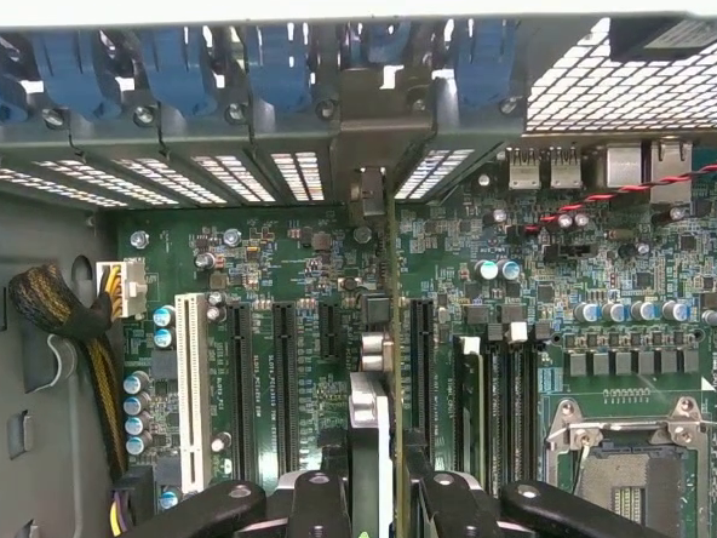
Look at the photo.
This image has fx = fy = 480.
Query: Straight-line distance, the spot at (372, 154) to the spot at (162, 325) in mm? Roughly is fine.
Result: 131
Query: The spot at (477, 314) nearer to the lens than the spot at (648, 5)? Reply YES or NO.
Result: NO
Query: Which sits closer to the camera, the spot at (532, 490) or the spot at (626, 456), in this frame?
Result: spot at (532, 490)
Query: At what distance from the camera does the spot at (372, 154) appear in mm? Roughly is fine.
Result: 125
Query: depth of the spot at (664, 423)
Give it in mm. Roughly is fine.
Result: 216
Query: Estimate the distance from the camera to the spot at (162, 325). Give it in mm. Roughly is fine.
Result: 204
Query: What is the Euclidean distance between the spot at (664, 423) and the spot at (626, 456) in mm? Roughly is fine.
Result: 22
